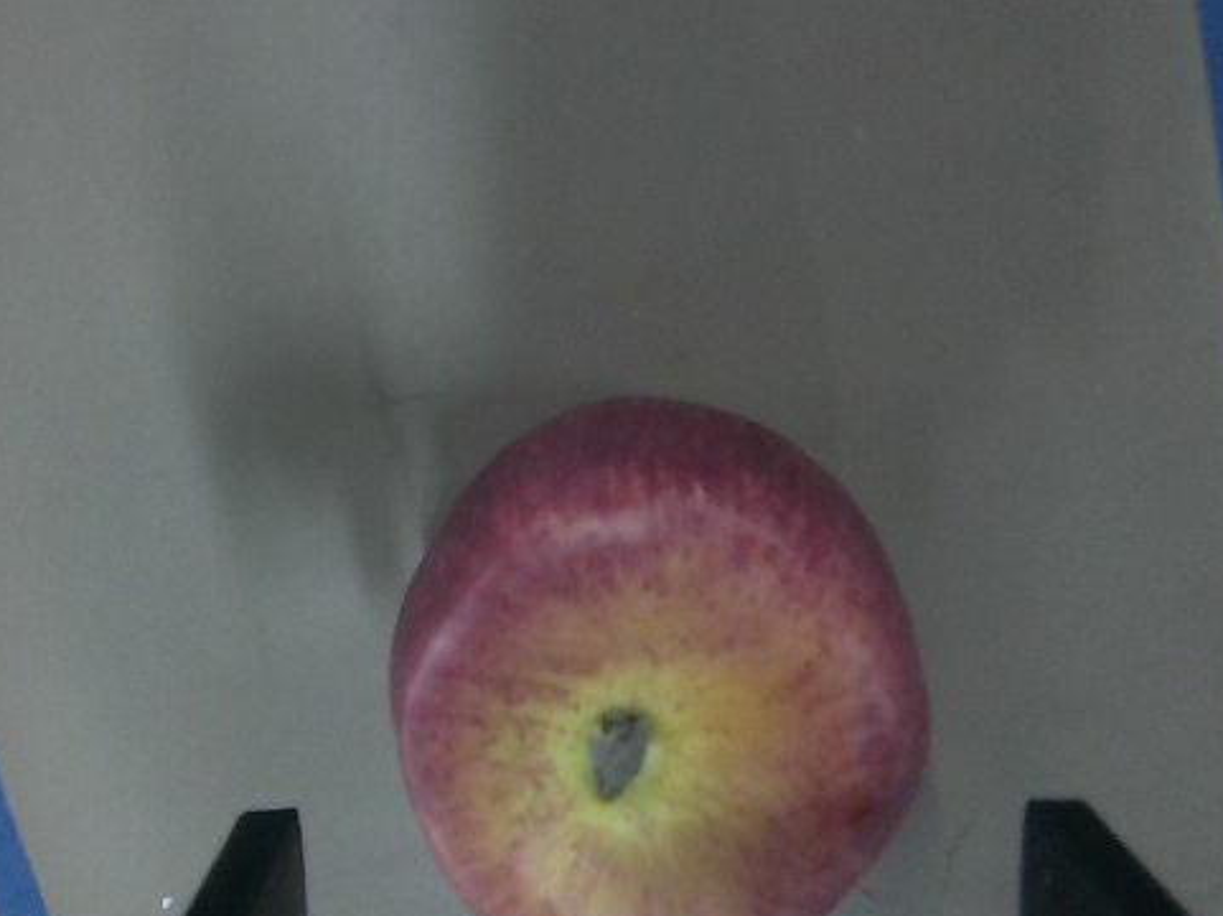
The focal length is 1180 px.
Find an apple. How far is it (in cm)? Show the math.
Pixel: (662, 708)
Edges: (416, 811), (891, 573)
Size in the image = √((891 - 416)² + (811 - 573)²) = 531 px
Physical size ≈ 7.5 cm
Distance from the camera = focal length · physical size / size in the image = 1180 · 7.5 / 531 = 16.7 cm
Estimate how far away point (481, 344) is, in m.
0.193
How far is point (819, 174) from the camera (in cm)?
18.8
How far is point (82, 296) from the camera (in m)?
0.191
